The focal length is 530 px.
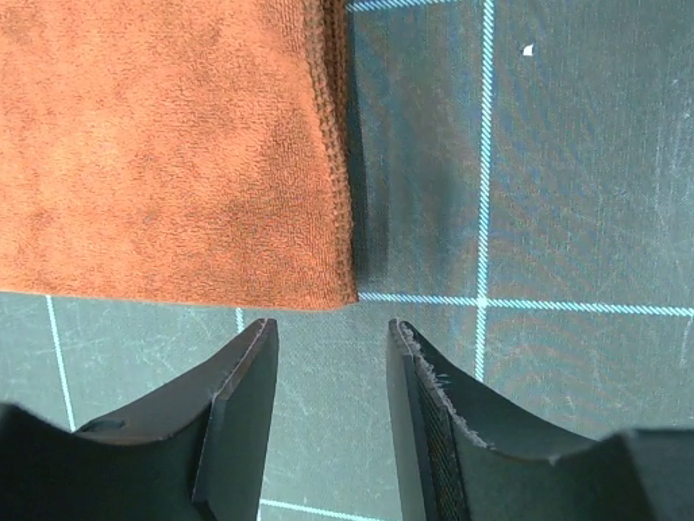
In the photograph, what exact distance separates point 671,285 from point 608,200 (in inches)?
1.45

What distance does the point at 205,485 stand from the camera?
72 mm

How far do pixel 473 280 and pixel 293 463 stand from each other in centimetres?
12.2

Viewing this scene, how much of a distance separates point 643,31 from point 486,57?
0.048 metres

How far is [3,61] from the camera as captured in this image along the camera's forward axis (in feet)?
0.734

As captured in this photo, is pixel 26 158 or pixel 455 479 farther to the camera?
pixel 26 158

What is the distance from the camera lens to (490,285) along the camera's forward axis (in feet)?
0.656

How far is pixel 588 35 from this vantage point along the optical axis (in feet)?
0.566

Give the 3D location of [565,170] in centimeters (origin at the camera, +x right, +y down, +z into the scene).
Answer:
(7.5, -3.1, 18.4)

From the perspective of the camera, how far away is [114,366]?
26.4 centimetres

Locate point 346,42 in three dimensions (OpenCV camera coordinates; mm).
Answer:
(0, -80, 194)

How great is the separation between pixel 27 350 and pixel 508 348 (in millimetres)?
246

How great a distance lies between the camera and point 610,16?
0.169 metres

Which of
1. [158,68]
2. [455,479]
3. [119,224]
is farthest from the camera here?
[119,224]

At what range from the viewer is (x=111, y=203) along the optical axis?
0.224 metres

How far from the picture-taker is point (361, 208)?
0.685ft

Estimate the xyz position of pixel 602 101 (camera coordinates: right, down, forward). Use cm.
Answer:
(8.5, -5.2, 17.6)

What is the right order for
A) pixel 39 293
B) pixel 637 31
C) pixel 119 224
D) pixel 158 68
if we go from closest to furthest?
1. pixel 637 31
2. pixel 158 68
3. pixel 119 224
4. pixel 39 293

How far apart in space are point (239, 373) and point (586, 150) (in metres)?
0.143

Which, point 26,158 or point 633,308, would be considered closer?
point 633,308

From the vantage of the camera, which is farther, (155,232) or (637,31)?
(155,232)

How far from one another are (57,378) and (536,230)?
250mm

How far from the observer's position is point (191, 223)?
0.701ft
